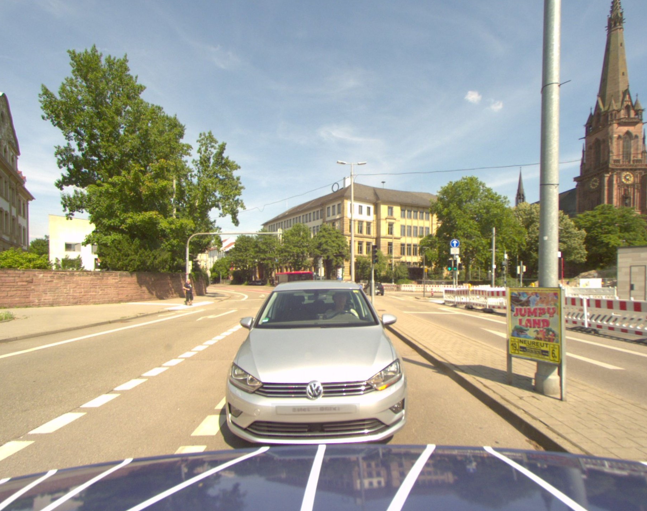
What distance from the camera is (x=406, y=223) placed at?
7665cm

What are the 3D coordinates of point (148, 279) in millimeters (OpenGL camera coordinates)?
(-13965, -2006, -25705)

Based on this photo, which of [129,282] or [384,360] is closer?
[384,360]

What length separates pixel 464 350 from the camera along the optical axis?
6.70m

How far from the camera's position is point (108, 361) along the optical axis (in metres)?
7.02

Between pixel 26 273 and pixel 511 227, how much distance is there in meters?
62.3

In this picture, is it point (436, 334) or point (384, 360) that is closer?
point (384, 360)

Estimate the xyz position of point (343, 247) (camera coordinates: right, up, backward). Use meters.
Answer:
(3.86, 1.36, -62.01)

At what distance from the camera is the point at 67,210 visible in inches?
1110

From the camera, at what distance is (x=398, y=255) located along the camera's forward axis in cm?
7464

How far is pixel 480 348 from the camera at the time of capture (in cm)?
738

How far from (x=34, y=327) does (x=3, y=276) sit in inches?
354

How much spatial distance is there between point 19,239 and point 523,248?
78.3 meters

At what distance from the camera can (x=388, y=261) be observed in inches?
2572

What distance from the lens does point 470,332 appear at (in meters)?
9.86

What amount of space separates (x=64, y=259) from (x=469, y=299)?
75.8 metres

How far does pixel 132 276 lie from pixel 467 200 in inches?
2176

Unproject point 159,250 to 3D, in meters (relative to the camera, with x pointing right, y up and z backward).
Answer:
(-12.66, 0.29, -25.12)

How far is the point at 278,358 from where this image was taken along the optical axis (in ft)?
9.98

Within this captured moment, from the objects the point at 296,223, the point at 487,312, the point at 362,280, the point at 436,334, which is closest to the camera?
the point at 436,334

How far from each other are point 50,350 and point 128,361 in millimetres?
3263

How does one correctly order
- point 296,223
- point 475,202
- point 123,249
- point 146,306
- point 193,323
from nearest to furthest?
point 193,323, point 146,306, point 123,249, point 475,202, point 296,223
